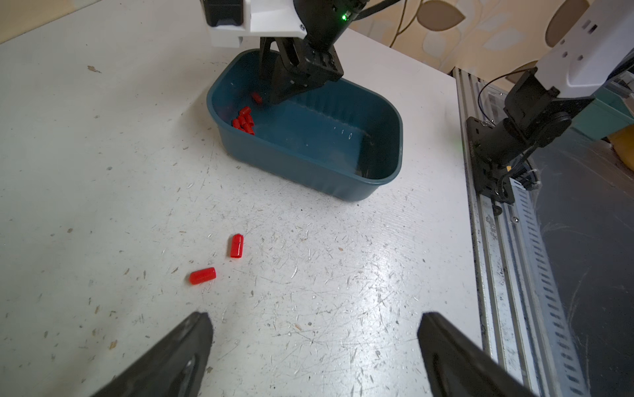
1. Of the two, pixel column 236, row 372 and pixel column 297, row 288, which is closest to the camera?
pixel column 236, row 372
2. Pixel column 313, row 221 and pixel column 539, row 28: which of them is farther from the lens?
pixel column 539, row 28
3. Tell me: pixel column 209, row 157 or pixel column 556, row 180, which is nearer the camera?
pixel column 209, row 157
4. Depth to pixel column 239, row 274, please.
about 23 cm
5. For the log: distance between pixel column 239, row 274 and pixel column 236, row 372?
about 8 cm
6. Checking: how far is pixel column 297, row 288 from pixel column 539, row 28?
about 76 cm
